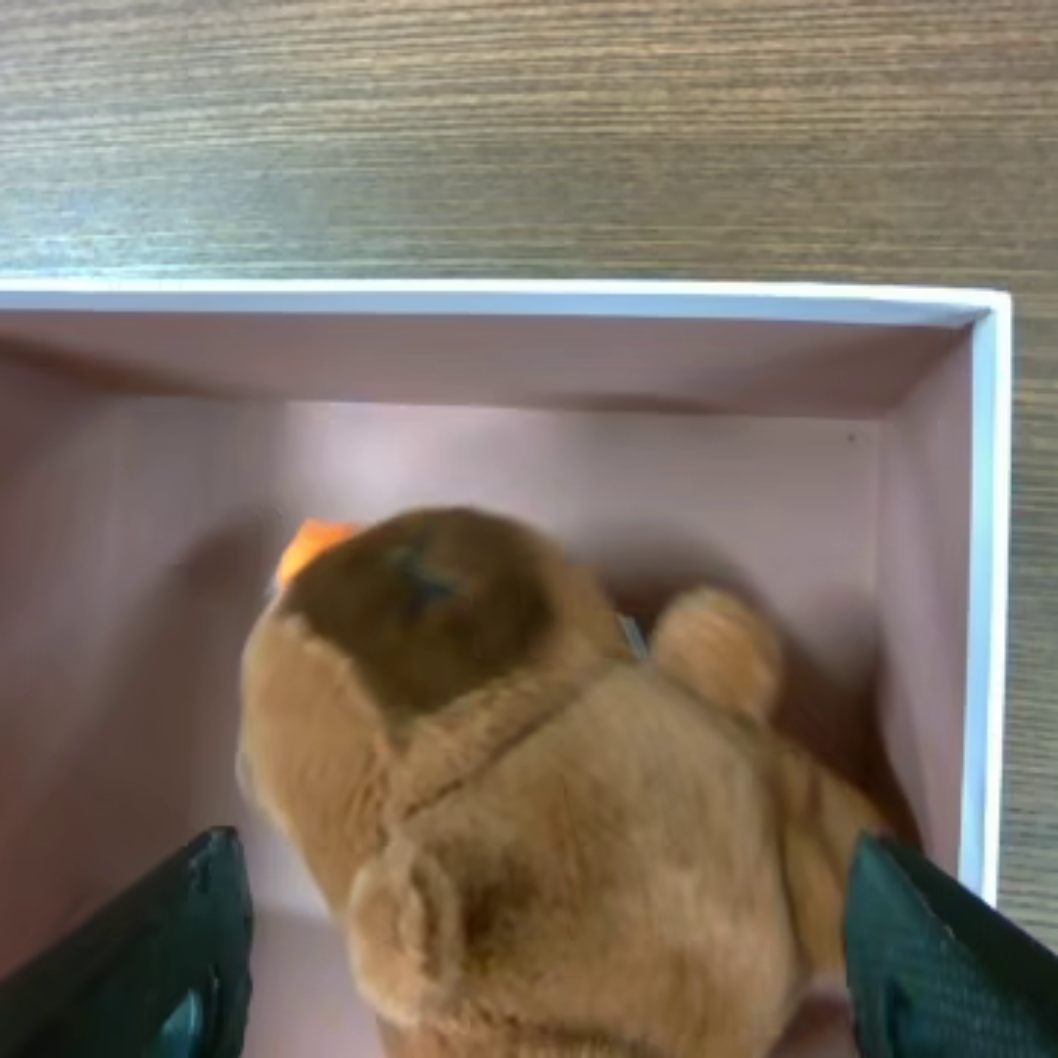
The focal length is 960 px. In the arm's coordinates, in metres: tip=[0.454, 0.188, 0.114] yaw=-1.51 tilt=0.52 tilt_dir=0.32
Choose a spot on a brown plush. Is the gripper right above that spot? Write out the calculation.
Brown plush: pixel (553, 812)
Where the gripper would land: (589, 806)
Offset right in the picture ~ -0.005 m
Offset up in the picture ~ 0.000 m
Picture right, in the arm's axes = (cos(yaw), sin(yaw)) = (cos(-1.51), sin(-1.51)) = (0.061, -0.998)
Picture up, in the arm's axes = (-sin(yaw), cos(yaw)) = (0.998, 0.061)
Move = offset right * picture right + offset up * picture up = -0.005 * (0.061, -0.998) + 0.000 * (0.998, 0.061) = (0.000, 0.005) m
Target = tip + move = (0.454, 0.188) + (0.000, 0.005) = (0.454, 0.193) m
Length of the move = sqrt(0.000**2 + 0.005**2) = 0.005 m
Lined up (within 0.02 m)? 0.005 < 0.02, so yes
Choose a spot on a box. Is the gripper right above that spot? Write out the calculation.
Box: pixel (57, 451)
Where the gripper would land: (589, 806)
Offset right in the picture ~ -0.132 m
Offset up in the picture ~ 0.060 m
Picture right, in the arm's axes = (cos(yaw), sin(yaw)) = (cos(-1.51), sin(-1.51)) = (0.061, -0.998)
Picture up, in the arm's axes = (-sin(yaw), cos(yaw)) = (0.998, 0.061)
Move = offset right * picture right + offset up * picture up = -0.132 * (0.061, -0.998) + 0.060 * (0.998, 0.061) = (0.052, 0.135) m
Target = tip + move = (0.454, 0.188) + (0.052, 0.135) = (0.506, 0.323) m
Length of the move = sqrt(0.052**2 + 0.135**2) = 0.145 m
Lined up (within 0.02 m)? 0.145 >= 0.02, so no
